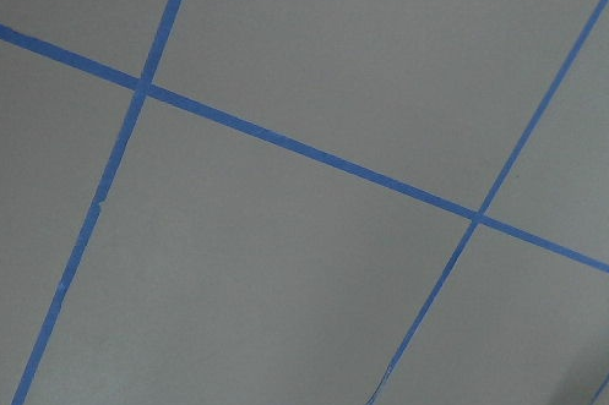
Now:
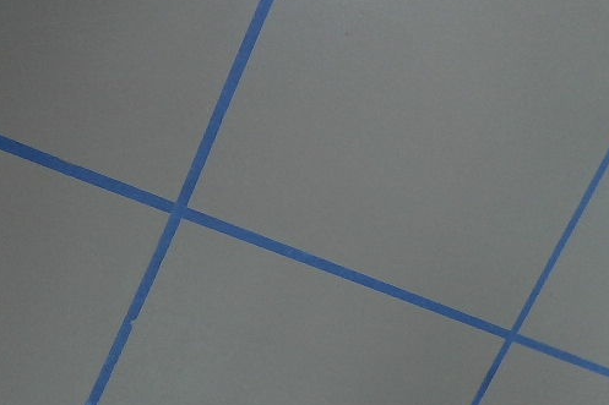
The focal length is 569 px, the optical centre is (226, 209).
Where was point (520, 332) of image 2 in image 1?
[486, 213]
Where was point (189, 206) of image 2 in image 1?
[153, 83]
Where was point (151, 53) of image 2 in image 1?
out of view
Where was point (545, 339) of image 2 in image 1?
[511, 221]
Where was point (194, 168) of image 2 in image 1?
[157, 41]
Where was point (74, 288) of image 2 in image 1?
[38, 169]
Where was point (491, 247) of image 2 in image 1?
[463, 128]
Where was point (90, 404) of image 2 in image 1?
[62, 286]
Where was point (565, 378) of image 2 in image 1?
[528, 259]
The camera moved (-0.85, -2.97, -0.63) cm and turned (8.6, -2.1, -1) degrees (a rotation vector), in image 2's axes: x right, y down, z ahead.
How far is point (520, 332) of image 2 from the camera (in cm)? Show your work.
Match in image 1: (486, 213)
Lens distortion: small
With the camera's turn undone = (486, 213) rotated by (-8.6, 2.1, 1) degrees = (514, 305)
Disparity in y = 305 - 332 = -27 px
Pixels from centre = 305 - 209 = 96 px
Depth = (focal length * move down - pixels from centre * move ahead) / disparity = (569 * (-2.97) - 96 * (-0.63)) / (-27) = (-1689.93 - (-60.48)) / (-27) = -1629.45 / (-27) = 60.4 cm
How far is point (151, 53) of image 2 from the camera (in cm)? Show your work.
Match in image 1: out of view, so can't triangulate
Depth ≈ 42.5 cm
